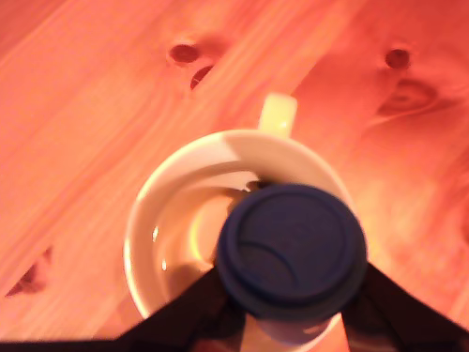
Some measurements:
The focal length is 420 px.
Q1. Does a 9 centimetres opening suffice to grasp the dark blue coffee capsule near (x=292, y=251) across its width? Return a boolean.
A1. true

